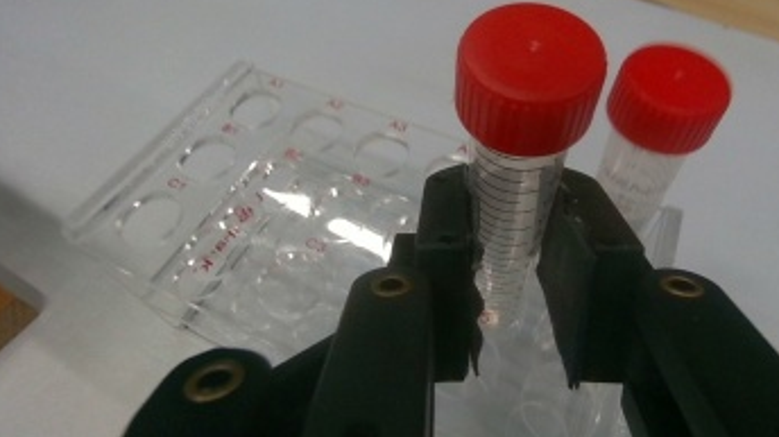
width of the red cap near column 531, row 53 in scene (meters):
0.018
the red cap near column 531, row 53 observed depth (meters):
0.063
